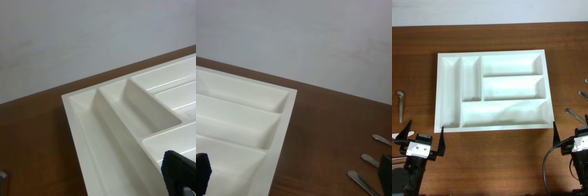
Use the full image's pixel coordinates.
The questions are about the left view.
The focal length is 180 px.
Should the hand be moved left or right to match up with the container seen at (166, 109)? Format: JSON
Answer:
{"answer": "right"}
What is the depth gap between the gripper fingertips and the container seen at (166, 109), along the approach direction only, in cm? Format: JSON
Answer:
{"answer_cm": 19.9}
